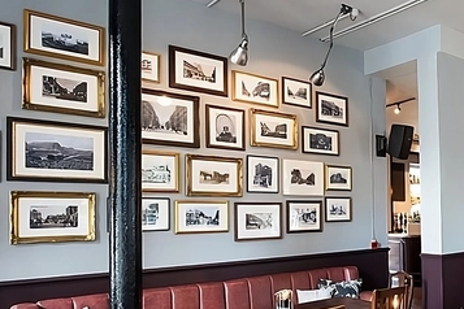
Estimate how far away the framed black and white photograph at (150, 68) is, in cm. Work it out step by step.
Endpoints: (151, 52), (150, 81)
Real size ~ 24.0 cm
Apparent size = sqrt((151 - 150)**2 + (81 - 52)**2) = 29 px
Focal length ~ 490 px
Depth = focal length * real size / apparent size = 490 * 24.0 / 29 = 405.5 cm
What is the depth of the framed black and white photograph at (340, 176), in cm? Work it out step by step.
Endpoints: (324, 178), (352, 178)
Real size ~ 30.1 cm
Apparent size = 352 - 324 = 28 px
Depth = focal length * real size / apparent size = 490 * 30.1 / 28 = 526.8 cm
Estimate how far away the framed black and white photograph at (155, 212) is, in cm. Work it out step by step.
Endpoints: (155, 196), (155, 231)
Real size ~ 28.6 cm
Apparent size = 231 - 196 = 35 px
Depth = focal length * real size / apparent size = 490 * 28.6 / 35 = 400.4 cm
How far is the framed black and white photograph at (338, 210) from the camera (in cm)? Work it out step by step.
Endpoints: (324, 209), (351, 209)
Real size ~ 29.3 cm
Apparent size = 351 - 324 = 27 px
Depth = focal length * real size / apparent size = 490 * 29.3 / 27 = 531.7 cm
